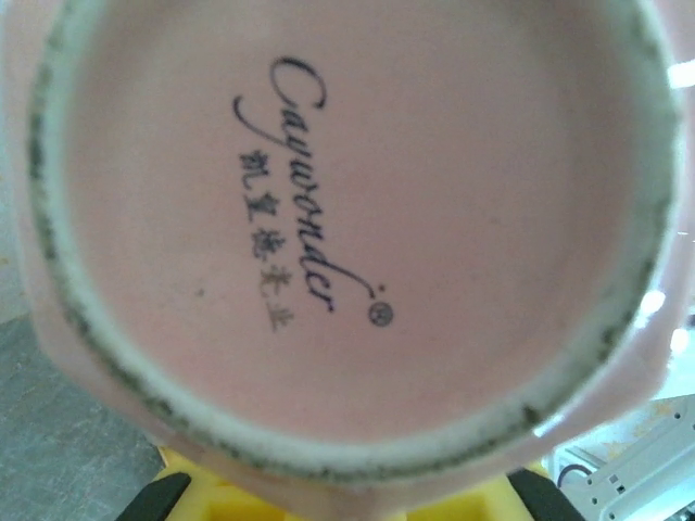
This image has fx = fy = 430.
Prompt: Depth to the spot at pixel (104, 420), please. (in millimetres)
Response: Maybe 541 mm.

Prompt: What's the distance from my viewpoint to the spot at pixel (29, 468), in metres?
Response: Roughly 0.468 m.

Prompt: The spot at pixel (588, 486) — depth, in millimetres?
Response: About 433 mm from the camera.

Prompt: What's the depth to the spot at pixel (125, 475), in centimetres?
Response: Depth: 49.1 cm.

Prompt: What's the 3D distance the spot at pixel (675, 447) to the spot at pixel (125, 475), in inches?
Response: 22.5 in or so.

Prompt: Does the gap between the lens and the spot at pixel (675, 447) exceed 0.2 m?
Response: Yes.

